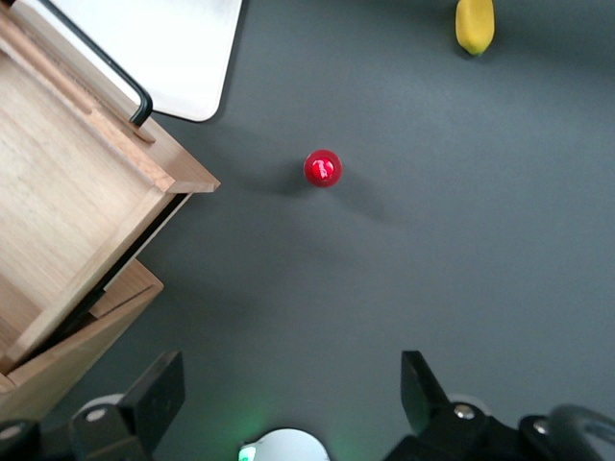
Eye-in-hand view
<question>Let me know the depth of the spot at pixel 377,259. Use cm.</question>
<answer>64.2cm from the camera.</answer>
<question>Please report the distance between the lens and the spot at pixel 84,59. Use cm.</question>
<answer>It's about 41.5cm away.</answer>
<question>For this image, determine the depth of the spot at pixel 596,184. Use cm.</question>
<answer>60.9cm or so.</answer>
